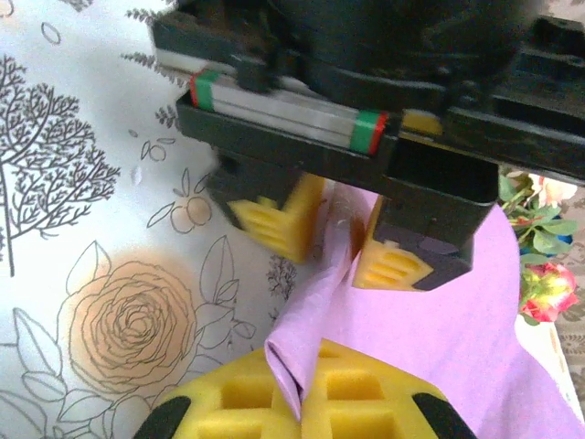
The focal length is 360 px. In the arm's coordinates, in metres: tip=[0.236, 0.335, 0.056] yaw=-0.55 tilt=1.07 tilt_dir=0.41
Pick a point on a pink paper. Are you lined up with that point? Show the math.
Pink paper: pixel (450, 336)
Where the gripper would land if lowered straight down: (209, 356)
Offset right in the image ≈ 0.144 m
Offset up in the image ≈ 0.008 m
Image right, in the arm's axes = (cos(yaw), sin(yaw)) = (cos(-0.55), sin(-0.55)) = (0.853, -0.523)
Image up, in the arm's axes = (-sin(yaw), cos(yaw)) = (0.523, 0.853)
Move = offset right × image right + offset up × image up = 0.144 × (0.853, -0.523) + 0.008 × (0.523, 0.853) = (0.127, -0.068) m
Goal = tip + move = (0.236, 0.335) + (0.127, -0.068) = (0.363, 0.267) m
Distance to move = √(0.127² + (-0.068)²) = 0.144 m
Lined up (within 0.02 m)? 0.144 ≥ 0.02, so no
